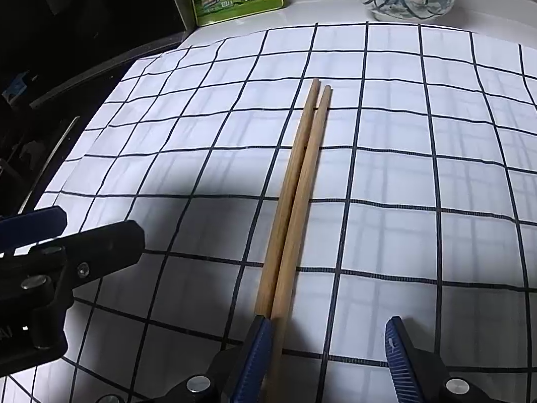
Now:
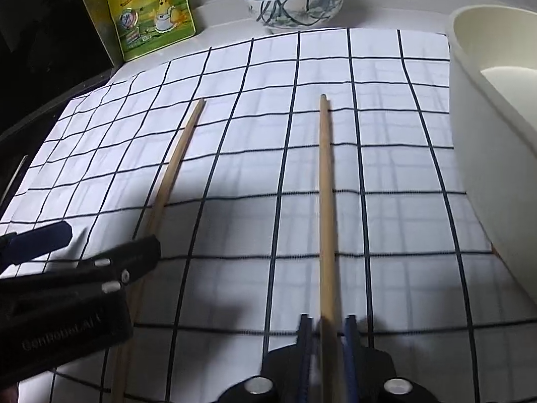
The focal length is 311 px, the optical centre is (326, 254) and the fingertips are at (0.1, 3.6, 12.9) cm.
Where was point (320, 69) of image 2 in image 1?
[445, 71]
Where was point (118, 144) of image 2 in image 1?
[208, 114]
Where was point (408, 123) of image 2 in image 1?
out of view
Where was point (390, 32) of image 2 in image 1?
[510, 44]
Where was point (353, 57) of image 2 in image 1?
[478, 65]
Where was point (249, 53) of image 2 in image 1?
[364, 37]
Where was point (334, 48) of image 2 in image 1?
[458, 51]
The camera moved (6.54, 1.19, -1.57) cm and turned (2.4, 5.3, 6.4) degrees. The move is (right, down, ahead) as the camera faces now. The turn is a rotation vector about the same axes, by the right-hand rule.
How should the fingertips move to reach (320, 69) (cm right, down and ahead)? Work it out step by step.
In image 1: (445, 71)
Lens distortion: too large to triangulate
Depth by eye ~ 23.2 cm
Right of the camera ~ -0.5 cm
Down from the camera ~ -15.8 cm
From the fingertips = (right, down, depth) - fingertips = (-0.5, -15.8, 23.2) - (0.1, 3.6, 12.9) = (-0.6, -19.4, 10.3) cm
Would closing now pinch that exact spot? no
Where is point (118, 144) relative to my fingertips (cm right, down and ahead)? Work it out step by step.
In image 1: (208, 114)
Lens distortion: too large to triangulate
Depth by eye ~ 21.6 cm
Right of the camera ~ -18.5 cm
Down from the camera ~ -9.8 cm
From the fingertips = (right, down, depth) - fingertips = (-18.5, -9.8, 21.6) - (0.1, 3.6, 12.9) = (-18.6, -13.4, 8.7) cm
Would closing now pinch that exact spot? no
